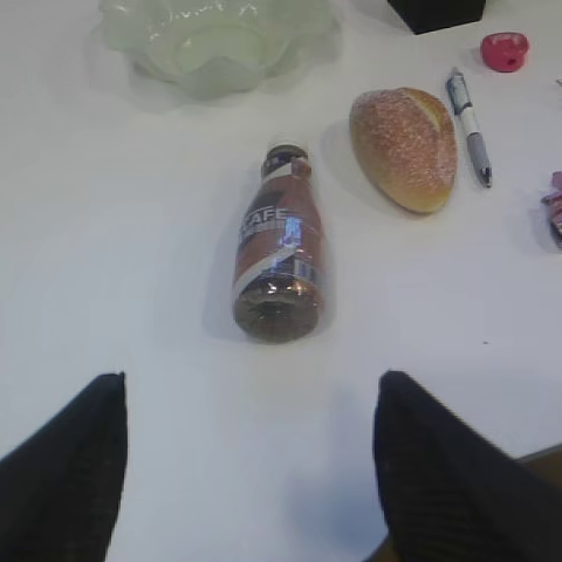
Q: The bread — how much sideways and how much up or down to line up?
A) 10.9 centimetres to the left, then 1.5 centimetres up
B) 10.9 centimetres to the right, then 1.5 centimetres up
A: B) 10.9 centimetres to the right, then 1.5 centimetres up
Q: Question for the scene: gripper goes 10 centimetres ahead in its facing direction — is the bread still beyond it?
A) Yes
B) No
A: A) Yes
